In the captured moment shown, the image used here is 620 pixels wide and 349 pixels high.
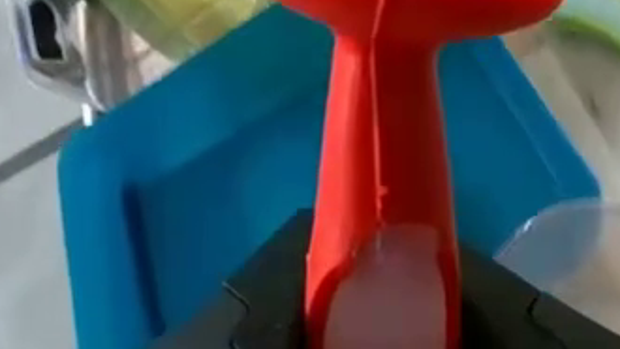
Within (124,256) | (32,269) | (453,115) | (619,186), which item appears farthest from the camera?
(32,269)

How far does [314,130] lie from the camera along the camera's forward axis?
0.369 meters

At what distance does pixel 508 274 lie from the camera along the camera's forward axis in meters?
0.080

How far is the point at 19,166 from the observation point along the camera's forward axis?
1855 mm

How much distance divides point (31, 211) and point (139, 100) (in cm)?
157.2

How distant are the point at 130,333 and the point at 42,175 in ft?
5.245

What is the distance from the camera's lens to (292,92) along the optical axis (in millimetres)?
386

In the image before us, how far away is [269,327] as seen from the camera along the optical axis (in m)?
0.065

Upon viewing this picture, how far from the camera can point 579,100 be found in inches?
11.90

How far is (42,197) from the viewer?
175.1 centimetres

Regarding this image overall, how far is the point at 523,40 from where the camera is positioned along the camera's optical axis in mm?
328

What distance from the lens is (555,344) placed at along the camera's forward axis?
63 millimetres

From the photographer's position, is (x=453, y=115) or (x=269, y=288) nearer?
(x=269, y=288)

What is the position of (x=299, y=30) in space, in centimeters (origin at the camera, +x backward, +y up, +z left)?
(-34.9, 8.4, 0.6)

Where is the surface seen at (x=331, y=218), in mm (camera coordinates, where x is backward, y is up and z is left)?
(-67, -5, -2)

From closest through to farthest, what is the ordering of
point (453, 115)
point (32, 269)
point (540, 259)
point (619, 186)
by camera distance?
point (540, 259) → point (619, 186) → point (453, 115) → point (32, 269)

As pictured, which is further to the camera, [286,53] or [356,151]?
[286,53]

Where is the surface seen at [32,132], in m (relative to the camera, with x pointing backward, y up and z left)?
(-1.895, 0.133, 0.864)

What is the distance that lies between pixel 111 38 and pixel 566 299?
36.7cm

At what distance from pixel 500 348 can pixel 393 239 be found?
15mm

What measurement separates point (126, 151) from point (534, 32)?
0.258m

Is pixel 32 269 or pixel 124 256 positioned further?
pixel 32 269
